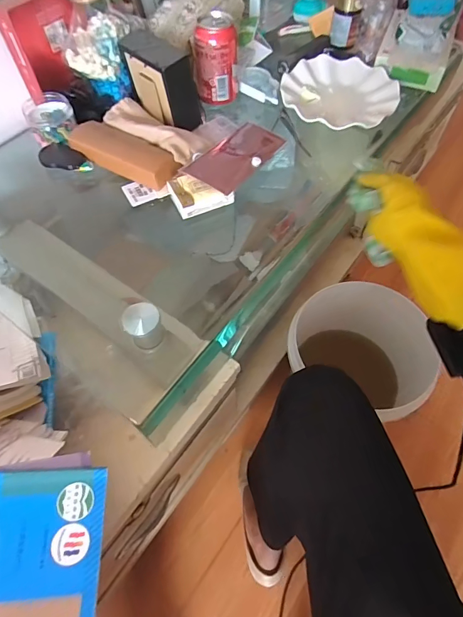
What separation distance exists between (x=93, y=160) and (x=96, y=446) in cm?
39.1

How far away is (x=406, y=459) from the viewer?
81.2cm

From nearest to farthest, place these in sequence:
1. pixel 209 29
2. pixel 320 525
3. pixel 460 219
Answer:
pixel 320 525, pixel 209 29, pixel 460 219

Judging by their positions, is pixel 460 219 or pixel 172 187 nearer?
pixel 172 187

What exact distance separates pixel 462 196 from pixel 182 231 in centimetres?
99.7

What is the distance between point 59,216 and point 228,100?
1.229 ft

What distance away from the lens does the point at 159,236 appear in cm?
82.5

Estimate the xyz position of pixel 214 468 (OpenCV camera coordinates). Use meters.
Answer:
(-0.035, 0.340, 0.815)

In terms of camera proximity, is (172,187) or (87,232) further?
(87,232)

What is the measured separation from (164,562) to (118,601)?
95 mm

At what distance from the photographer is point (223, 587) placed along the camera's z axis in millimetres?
720

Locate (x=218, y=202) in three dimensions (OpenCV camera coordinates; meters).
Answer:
(-0.018, -0.138, 0.499)

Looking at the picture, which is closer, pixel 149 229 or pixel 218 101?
pixel 218 101

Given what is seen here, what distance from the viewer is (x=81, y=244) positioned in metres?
0.787

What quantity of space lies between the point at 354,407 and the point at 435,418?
16.63 inches

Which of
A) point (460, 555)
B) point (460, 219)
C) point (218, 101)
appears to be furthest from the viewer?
point (460, 219)

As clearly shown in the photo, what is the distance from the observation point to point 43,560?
0.997ft

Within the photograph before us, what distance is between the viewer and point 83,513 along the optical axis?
0.324 metres

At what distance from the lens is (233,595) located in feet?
2.337

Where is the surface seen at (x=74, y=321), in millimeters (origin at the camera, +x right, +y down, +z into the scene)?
(-212, 18, 517)

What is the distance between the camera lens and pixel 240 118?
0.904 m

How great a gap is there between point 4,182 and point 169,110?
301 millimetres

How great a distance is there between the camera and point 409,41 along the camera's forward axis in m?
0.623
